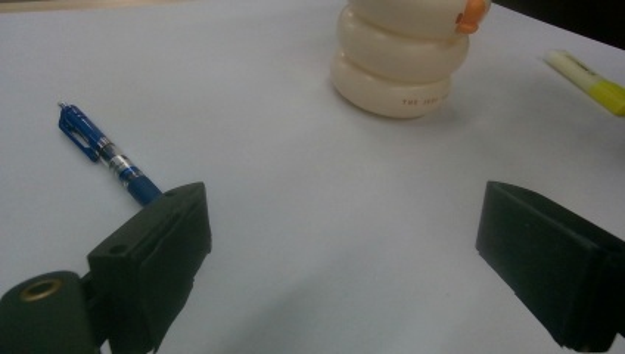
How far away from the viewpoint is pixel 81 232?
155mm

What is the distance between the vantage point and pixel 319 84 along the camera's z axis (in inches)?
11.07

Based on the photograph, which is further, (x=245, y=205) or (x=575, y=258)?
(x=245, y=205)

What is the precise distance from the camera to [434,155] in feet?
0.761

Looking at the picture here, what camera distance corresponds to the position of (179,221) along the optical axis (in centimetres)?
7.0

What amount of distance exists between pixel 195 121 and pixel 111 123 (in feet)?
0.175

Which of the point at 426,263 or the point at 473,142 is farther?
the point at 473,142

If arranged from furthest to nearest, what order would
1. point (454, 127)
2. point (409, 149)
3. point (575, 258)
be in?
point (454, 127) > point (409, 149) > point (575, 258)

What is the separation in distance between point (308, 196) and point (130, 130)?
0.126 meters

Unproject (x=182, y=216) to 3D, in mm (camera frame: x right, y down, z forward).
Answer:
(-29, 9, 71)

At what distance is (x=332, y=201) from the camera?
0.619ft

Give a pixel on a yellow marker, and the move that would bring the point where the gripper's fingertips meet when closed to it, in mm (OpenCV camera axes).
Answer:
(590, 78), offset (289, -113, 228)

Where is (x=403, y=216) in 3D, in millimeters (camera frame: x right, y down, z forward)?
(53, 23, 188)

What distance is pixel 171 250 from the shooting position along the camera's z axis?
0.067 metres

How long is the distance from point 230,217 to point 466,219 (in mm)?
138

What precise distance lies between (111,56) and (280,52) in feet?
0.487

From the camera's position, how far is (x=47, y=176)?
0.175 metres

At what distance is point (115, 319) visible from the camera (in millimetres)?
57
